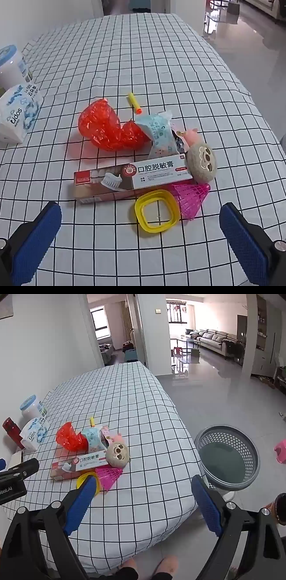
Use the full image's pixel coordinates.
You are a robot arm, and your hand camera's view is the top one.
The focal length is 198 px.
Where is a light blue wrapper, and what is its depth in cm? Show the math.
Position in the image: (158, 130)
Edge pixels: (152, 114), (159, 157)
Size in the image = sqrt((159 - 152)**2 + (157 - 114)**2) = 44 px
Actual size ~ 8.3 cm
Distance = focal length * actual size / size in the image = 198 * 8.3 / 44 = 37.4 cm
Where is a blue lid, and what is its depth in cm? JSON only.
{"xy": [0, 57], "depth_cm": 45.0}
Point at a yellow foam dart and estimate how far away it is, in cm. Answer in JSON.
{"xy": [134, 102], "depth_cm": 48.3}
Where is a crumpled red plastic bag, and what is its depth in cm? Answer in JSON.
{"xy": [105, 127], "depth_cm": 38.2}
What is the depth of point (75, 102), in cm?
51.6
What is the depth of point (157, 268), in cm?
28.1
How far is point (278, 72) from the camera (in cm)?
183.5
